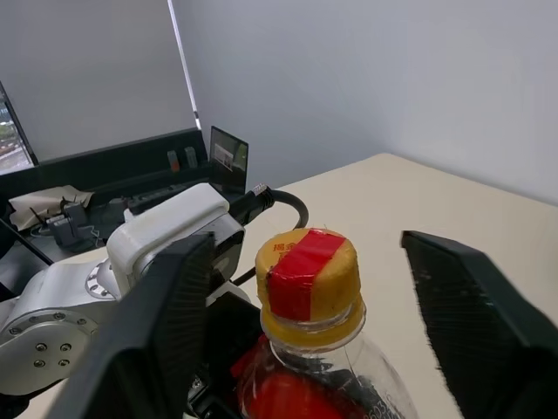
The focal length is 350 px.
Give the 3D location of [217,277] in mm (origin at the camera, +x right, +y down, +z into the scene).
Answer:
(-25, 30, 153)

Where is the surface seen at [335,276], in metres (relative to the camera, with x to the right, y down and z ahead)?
(0.015, 0.017, 0.086)

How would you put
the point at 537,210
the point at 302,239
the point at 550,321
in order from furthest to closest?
the point at 537,210 → the point at 302,239 → the point at 550,321

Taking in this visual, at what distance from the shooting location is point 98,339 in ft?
0.21

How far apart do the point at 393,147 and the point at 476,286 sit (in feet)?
2.73

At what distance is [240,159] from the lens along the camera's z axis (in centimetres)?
86.8

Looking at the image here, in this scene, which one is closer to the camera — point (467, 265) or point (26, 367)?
point (467, 265)

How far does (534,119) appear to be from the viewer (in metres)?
0.56

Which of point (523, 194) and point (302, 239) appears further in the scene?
point (523, 194)

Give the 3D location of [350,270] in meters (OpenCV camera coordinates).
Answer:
(0.020, 0.016, 0.089)

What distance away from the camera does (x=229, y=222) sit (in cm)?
13.8

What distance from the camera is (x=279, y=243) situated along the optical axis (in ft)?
0.30

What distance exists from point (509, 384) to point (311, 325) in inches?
1.72

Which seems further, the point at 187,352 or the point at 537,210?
the point at 537,210

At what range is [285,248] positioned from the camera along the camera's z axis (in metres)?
0.09

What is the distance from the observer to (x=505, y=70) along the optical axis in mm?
579

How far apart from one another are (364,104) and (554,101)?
16.10 inches

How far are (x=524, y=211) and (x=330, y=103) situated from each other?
56.2 centimetres

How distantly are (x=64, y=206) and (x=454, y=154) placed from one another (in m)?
1.56

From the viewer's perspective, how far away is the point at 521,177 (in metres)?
0.62

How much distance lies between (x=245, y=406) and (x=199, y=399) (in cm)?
4.0

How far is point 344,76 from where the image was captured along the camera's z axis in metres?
0.88

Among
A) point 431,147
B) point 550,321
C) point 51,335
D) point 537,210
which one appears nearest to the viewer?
point 550,321
